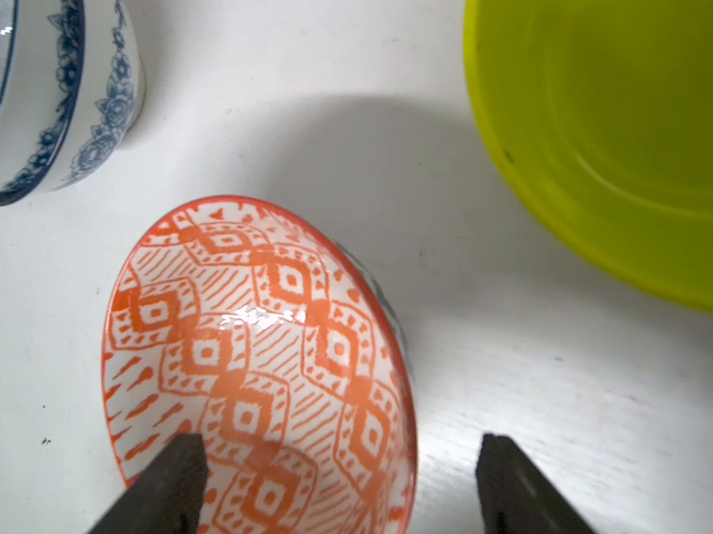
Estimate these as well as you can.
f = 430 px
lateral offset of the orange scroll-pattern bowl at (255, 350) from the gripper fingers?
Maybe 3.2 centimeters to the left.

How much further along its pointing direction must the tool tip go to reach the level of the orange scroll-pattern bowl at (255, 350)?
About 6.8 centimeters.

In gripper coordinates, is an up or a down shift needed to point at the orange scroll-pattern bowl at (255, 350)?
You'd move down.

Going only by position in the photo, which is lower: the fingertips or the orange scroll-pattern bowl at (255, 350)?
In the photo, the fingertips appear lower than the orange scroll-pattern bowl at (255, 350).

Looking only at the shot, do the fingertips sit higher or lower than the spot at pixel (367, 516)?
The fingertips are higher in the shot.

